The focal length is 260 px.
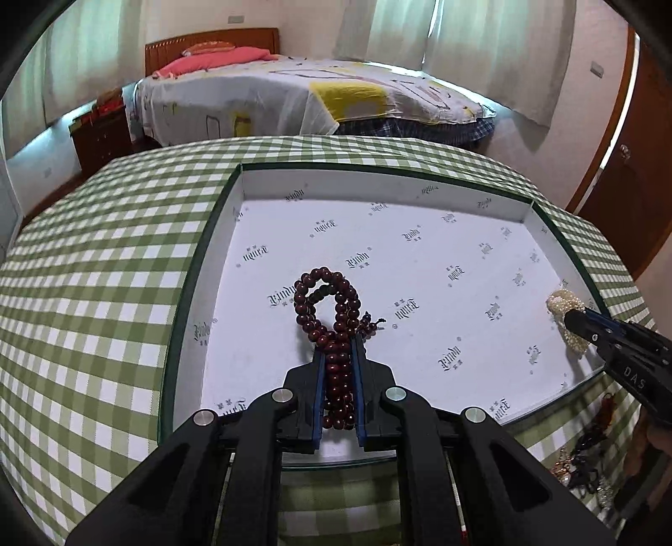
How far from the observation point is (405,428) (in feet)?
0.197

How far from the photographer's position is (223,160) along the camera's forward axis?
26.8 cm

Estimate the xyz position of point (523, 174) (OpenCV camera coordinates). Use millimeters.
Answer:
(1188, -686, 1242)

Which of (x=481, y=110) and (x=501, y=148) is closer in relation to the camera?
(x=481, y=110)

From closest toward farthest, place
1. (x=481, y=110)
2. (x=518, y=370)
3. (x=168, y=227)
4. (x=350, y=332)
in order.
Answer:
(x=350, y=332)
(x=518, y=370)
(x=168, y=227)
(x=481, y=110)

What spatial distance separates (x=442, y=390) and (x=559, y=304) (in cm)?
14.8

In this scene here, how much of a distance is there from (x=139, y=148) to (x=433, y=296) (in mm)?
2278

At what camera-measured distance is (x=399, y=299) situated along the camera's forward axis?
6.43 inches

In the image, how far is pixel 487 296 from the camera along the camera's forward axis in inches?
6.91

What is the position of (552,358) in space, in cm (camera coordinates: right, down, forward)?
(16.7, 6.1, 14.3)

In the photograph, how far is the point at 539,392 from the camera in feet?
0.413

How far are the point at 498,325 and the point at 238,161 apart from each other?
0.312 meters

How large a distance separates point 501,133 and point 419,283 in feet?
5.513

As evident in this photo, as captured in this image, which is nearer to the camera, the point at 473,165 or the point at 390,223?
the point at 390,223

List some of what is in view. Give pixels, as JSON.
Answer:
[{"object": "dark red wooden bead bracelet", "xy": [332, 311]}]

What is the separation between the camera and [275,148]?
30.2 cm

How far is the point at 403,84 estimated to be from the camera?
0.748m

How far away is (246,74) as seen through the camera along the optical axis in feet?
1.496
